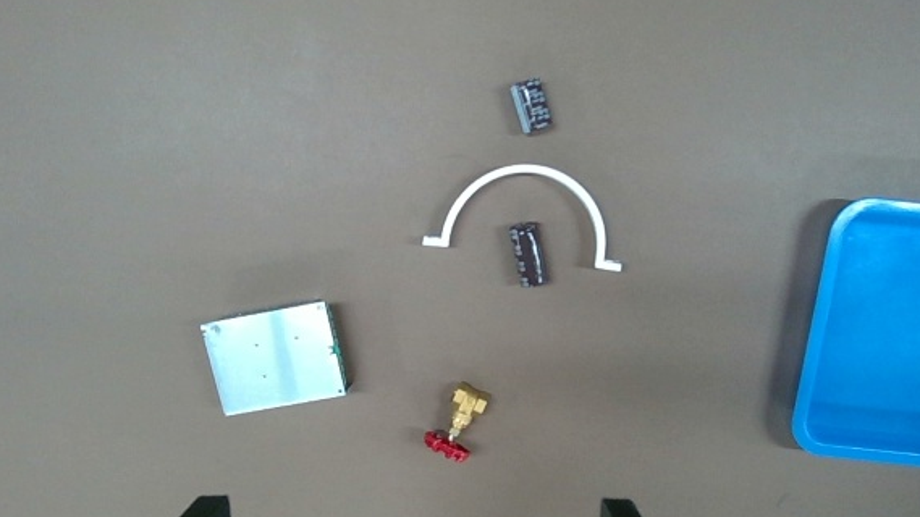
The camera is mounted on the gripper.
(1) Which side is the silver box @ (272, 357) on compared to the blue tray @ (882, 390) in the image, right or left?
Solution: Left.
(2) Fingers open to 0.2 m. Is the silver box @ (272, 357) too wide for them?
Solution: No.
